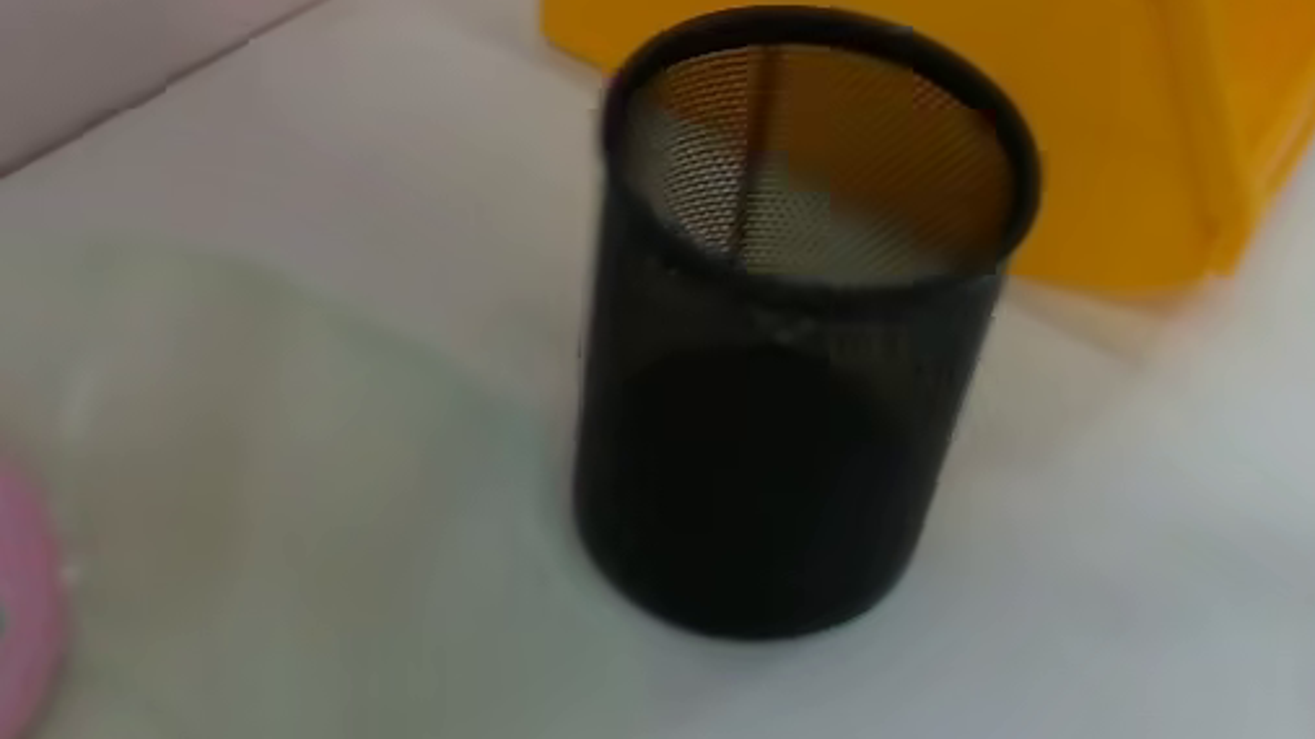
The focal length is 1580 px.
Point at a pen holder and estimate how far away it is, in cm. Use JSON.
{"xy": [781, 364], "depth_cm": 27.8}
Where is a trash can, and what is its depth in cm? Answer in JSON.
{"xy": [766, 480], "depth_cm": 29.9}
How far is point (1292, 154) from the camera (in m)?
0.42
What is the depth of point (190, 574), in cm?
31.7
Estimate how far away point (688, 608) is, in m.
0.33
